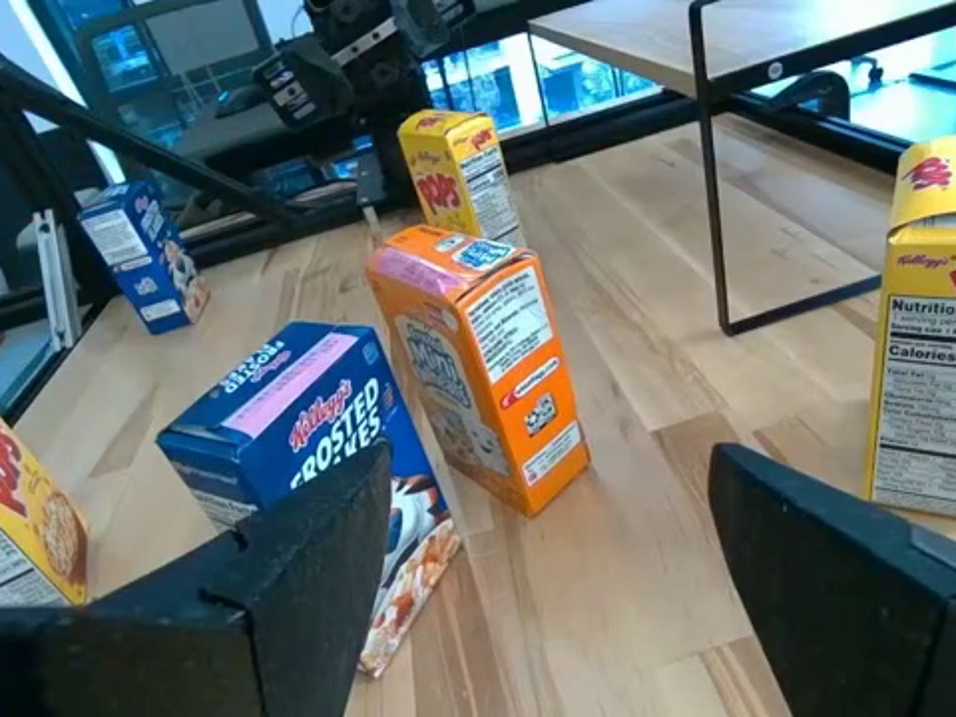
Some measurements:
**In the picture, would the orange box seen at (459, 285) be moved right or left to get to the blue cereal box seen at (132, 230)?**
left

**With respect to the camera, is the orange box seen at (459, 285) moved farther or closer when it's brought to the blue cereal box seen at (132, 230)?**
farther

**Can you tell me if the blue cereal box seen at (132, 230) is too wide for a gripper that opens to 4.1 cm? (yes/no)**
yes

